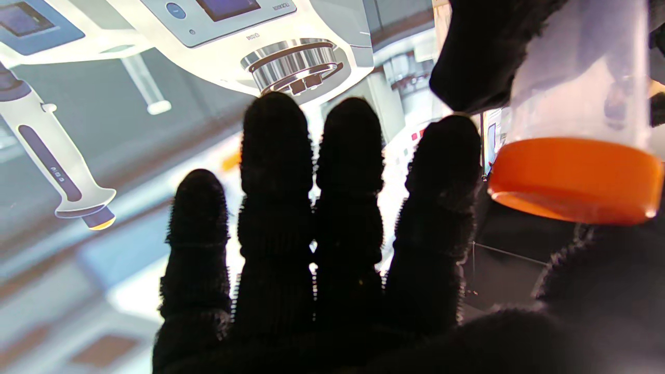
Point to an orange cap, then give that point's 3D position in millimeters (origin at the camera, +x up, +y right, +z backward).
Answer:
(573, 179), at (2, 58, -67)

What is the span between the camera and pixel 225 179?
588mm

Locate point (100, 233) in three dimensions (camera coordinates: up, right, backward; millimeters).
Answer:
(-74, -375, -457)

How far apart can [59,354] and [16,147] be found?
12.60 inches

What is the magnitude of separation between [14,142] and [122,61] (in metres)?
0.19

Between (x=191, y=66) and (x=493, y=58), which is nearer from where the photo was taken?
(x=493, y=58)

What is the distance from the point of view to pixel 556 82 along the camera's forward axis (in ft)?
0.24

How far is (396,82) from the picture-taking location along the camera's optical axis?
1.10 m

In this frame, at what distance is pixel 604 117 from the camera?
0.07 meters

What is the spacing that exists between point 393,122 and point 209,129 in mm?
746

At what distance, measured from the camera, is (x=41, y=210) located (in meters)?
0.41

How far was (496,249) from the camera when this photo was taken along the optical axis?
10.368 ft

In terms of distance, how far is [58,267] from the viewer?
0.43m

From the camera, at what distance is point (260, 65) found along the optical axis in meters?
0.63

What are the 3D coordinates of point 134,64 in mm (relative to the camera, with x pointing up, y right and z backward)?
(205, -326, -468)

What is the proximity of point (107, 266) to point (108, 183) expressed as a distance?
137 mm

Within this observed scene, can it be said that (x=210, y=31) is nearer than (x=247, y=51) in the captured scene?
Yes

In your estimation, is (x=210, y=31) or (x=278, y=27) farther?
(x=278, y=27)
